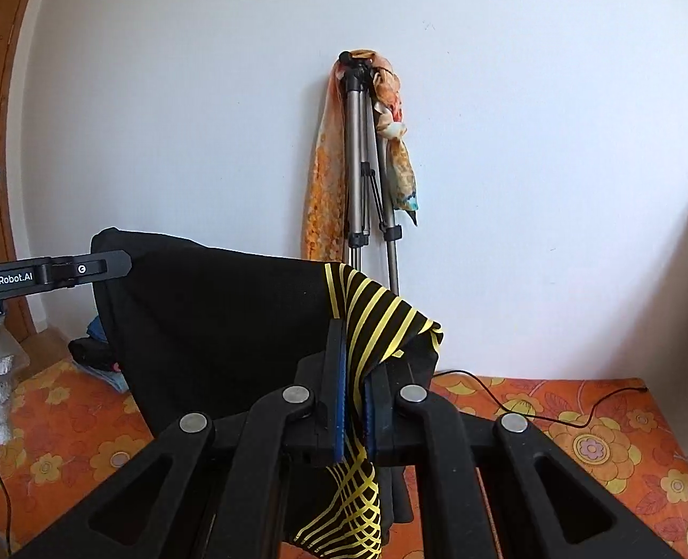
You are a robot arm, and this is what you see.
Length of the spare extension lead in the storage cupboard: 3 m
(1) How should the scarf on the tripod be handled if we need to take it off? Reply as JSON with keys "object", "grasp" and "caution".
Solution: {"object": "patterned scarf", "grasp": "pinch the fabric near the top of the tripod and lift it clear before pulling away", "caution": "don't tug hard, it could snag and tip the tripod"}
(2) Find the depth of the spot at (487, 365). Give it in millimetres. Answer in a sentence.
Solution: The scene depth at the spot at (487, 365) is 519 mm.
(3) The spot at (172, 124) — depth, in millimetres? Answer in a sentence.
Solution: Measured from the camera, the spot at (172, 124) is 568 mm away.
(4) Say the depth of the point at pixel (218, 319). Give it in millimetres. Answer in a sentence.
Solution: In this image, the depth of the point at pixel (218, 319) is roughly 170 mm.
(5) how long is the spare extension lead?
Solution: 3 m
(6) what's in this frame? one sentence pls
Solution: A gripper is holding a black cloth with yellow stripes, with a second gripper arm at the left, in front of a pale wall and a tripod draped with a scarf.
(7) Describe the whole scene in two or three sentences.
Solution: Black fabric with yellow stripes is stretched between a gripper in the foreground and another arm coming in from the left. Below it is a surface covered in orange floral cloth, with a dark cable on the right and some folded fabric at the left. Behind that, a tripod with a colourful scarf over it stands against a plain pale wall.
